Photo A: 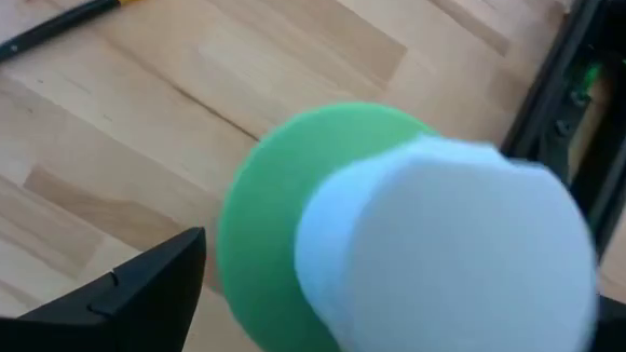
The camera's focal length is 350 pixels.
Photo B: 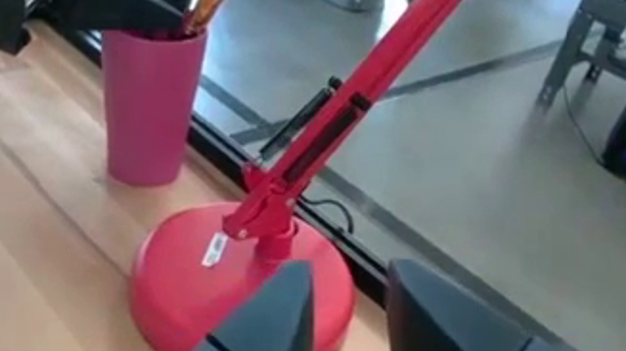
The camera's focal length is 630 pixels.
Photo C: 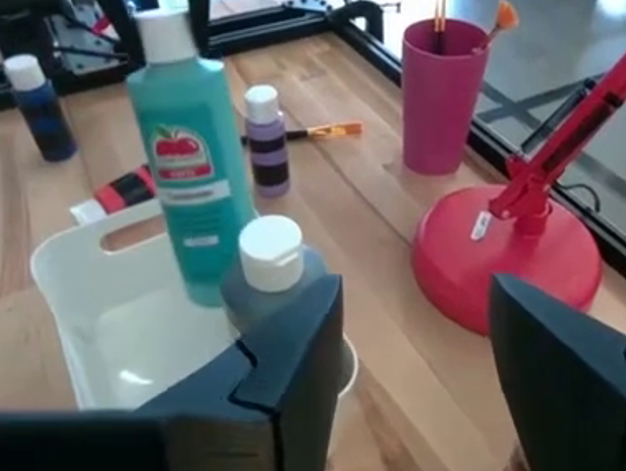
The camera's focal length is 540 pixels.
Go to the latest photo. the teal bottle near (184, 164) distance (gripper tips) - 7.7 inches
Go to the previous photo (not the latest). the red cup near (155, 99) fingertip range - 14.5 inches
